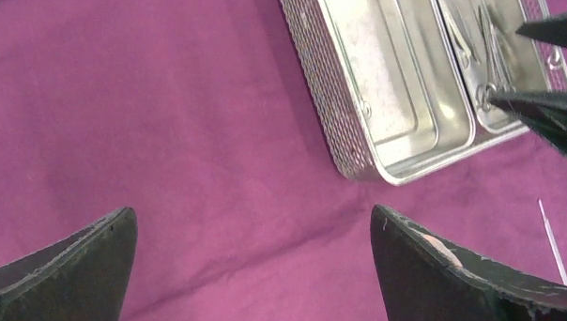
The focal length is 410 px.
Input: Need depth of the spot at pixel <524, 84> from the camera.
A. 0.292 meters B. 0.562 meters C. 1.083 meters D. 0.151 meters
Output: B.
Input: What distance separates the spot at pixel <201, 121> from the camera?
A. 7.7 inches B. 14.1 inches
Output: B.
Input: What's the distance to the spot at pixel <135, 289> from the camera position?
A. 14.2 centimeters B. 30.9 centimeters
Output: B.
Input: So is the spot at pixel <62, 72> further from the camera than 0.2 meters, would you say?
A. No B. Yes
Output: B.
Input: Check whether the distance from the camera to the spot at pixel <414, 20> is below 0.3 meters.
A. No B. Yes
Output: A.
